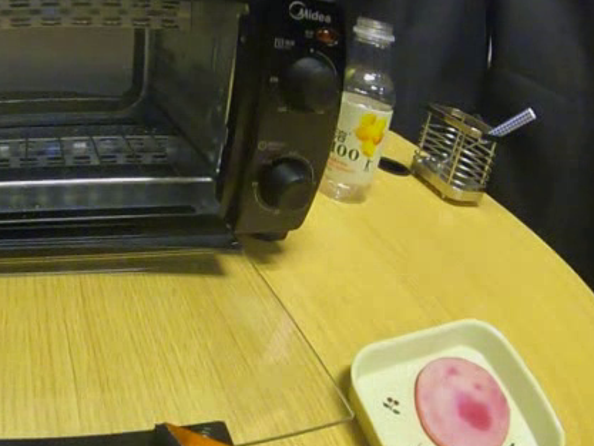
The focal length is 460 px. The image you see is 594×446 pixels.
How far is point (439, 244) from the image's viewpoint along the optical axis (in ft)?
1.39

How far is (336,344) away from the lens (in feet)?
0.88

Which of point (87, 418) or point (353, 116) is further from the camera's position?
point (353, 116)

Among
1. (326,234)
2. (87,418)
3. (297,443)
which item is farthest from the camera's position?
(326,234)

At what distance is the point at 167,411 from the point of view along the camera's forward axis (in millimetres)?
191

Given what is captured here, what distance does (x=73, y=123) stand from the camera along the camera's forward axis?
1.244ft

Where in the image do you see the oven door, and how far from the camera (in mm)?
(33, 352), 190 mm

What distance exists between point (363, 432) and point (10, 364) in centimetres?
18.6

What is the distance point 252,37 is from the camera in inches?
9.26

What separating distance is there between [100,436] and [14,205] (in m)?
0.17

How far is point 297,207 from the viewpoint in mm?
305

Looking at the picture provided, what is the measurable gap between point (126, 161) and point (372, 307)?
0.21m

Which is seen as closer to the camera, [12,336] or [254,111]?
[12,336]

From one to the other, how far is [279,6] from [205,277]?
0.626ft

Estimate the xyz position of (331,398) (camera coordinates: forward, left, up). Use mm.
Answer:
(230, -27, -101)

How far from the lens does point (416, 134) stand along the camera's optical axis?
0.96m

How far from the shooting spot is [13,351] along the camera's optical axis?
0.18m

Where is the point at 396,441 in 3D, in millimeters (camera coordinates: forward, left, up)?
(212, -67, -118)
